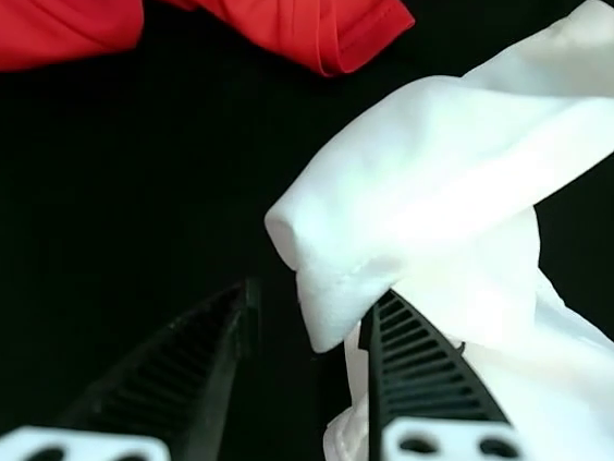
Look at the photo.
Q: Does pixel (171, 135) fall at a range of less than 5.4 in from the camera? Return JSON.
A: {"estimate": false}
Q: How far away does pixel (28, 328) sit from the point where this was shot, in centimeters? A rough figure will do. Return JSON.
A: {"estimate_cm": 27}
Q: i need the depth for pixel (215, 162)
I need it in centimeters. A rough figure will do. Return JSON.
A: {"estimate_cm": 27}
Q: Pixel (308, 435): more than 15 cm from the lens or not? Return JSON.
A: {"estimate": true}
